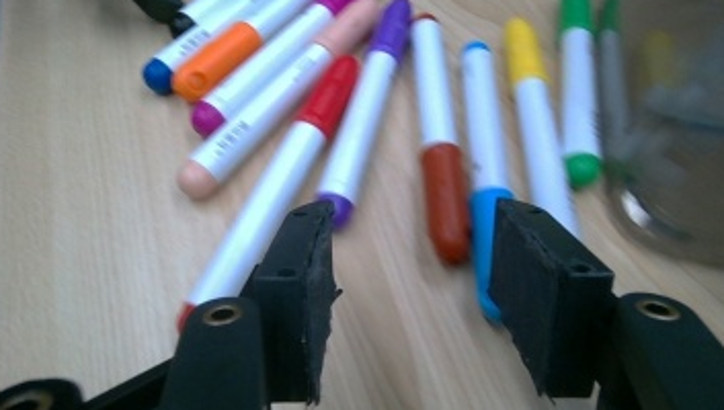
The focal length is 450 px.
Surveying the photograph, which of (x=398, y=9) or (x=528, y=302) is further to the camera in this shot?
(x=398, y=9)

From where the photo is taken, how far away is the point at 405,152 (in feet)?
0.624

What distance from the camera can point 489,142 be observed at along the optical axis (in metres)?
0.175

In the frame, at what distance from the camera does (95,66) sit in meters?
0.219

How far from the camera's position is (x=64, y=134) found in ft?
0.642

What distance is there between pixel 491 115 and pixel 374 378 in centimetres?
11.4

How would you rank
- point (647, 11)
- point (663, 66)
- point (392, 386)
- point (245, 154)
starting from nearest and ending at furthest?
point (392, 386)
point (245, 154)
point (663, 66)
point (647, 11)

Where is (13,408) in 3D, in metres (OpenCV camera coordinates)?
(-0.044, 0.026, 0.057)

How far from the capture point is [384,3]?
247 mm

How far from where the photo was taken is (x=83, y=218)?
17.3 centimetres

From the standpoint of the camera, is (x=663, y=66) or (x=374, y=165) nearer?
(x=374, y=165)

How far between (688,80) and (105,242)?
0.271 m

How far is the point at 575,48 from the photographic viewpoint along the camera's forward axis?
0.205 metres

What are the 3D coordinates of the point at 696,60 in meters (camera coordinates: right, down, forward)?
(0.172, -0.074, 0.221)

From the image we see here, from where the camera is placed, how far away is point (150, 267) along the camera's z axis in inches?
6.38

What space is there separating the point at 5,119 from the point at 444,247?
0.198 m

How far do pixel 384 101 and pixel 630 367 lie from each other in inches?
6.00
